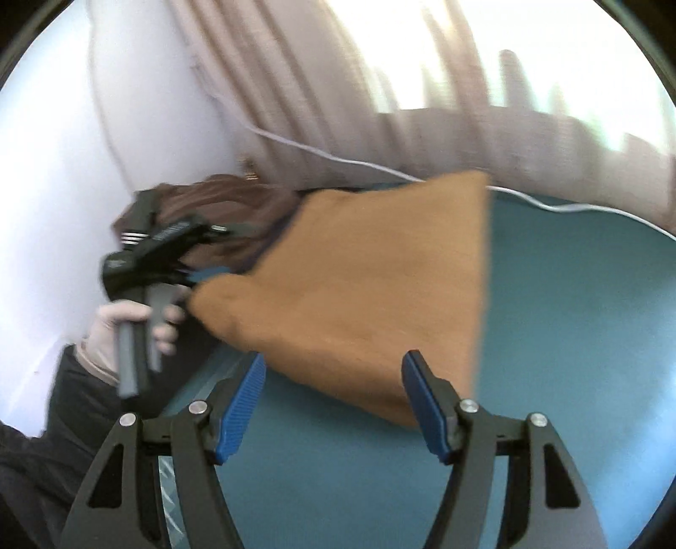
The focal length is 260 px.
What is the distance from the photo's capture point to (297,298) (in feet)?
0.74

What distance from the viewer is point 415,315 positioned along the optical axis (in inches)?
7.01

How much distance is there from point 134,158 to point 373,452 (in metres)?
0.80

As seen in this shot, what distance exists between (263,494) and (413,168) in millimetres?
544

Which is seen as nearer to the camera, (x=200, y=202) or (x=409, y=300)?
(x=409, y=300)

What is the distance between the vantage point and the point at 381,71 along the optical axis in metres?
0.33

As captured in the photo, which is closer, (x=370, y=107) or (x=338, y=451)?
(x=338, y=451)

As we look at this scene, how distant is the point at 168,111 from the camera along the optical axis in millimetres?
508

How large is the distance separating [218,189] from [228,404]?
0.55 metres

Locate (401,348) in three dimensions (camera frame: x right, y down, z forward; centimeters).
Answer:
(4.7, 4.1, 16.4)

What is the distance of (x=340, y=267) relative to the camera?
0.24 meters

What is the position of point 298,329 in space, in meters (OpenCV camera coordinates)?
(-0.024, 0.033, 0.196)

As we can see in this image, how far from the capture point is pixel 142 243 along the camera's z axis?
0.20 metres

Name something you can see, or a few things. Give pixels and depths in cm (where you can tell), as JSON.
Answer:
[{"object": "ochre fleece cloth", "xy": [372, 287], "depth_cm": 20.9}, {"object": "teal bench", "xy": [571, 317]}, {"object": "white cable", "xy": [338, 161]}]

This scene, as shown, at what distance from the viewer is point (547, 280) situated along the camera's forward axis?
0.22 meters

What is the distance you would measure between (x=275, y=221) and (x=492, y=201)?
0.39 metres

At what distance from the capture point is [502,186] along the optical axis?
37.2 cm

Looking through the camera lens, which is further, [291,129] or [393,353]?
[291,129]
